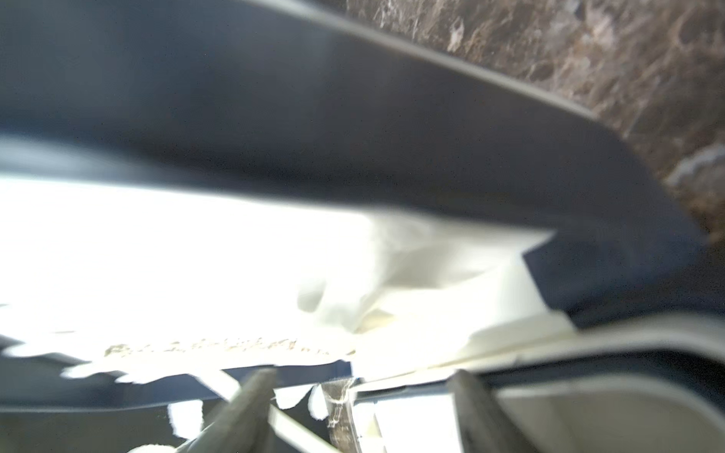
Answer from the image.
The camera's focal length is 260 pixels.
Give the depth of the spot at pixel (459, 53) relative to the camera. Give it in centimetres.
16.3cm, roughly.
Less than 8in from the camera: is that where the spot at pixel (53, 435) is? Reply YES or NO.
NO
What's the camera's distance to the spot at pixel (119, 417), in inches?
It's roughly 19.3in from the lens.
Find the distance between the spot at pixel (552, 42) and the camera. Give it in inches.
It's roughly 4.7in from the lens.
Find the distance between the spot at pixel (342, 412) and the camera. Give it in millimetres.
That's 466mm.
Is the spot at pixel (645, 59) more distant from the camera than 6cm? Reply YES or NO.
YES
